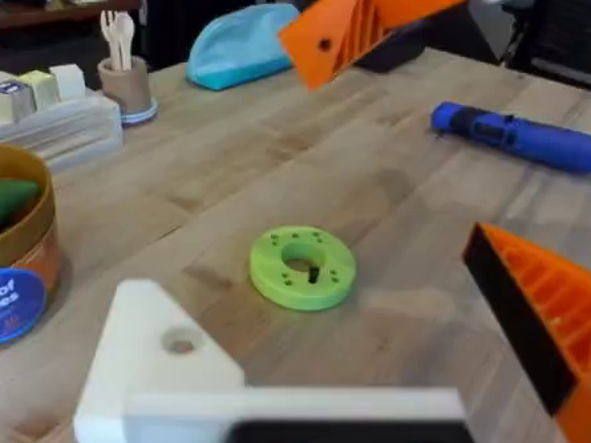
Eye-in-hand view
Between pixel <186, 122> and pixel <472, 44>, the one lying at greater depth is pixel <472, 44>.
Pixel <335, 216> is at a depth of 19 in.
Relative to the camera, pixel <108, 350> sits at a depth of 4 in.
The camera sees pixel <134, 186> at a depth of 19 in.
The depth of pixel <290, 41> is 11 in.
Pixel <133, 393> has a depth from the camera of 4 in.
